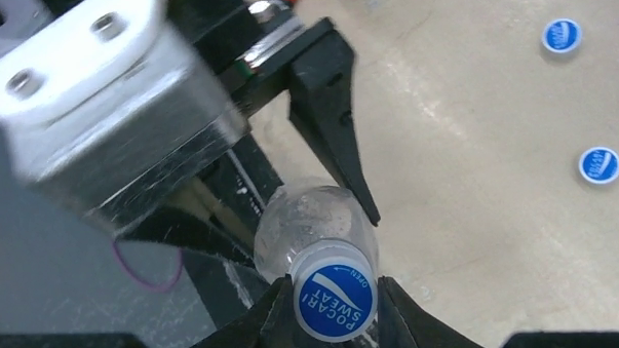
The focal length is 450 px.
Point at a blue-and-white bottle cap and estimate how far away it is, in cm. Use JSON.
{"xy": [598, 160], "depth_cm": 34.0}
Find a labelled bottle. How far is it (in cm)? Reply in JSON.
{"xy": [314, 244], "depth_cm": 16.4}
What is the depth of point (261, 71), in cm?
14.8
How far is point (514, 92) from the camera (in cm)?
38.1
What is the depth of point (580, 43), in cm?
36.6
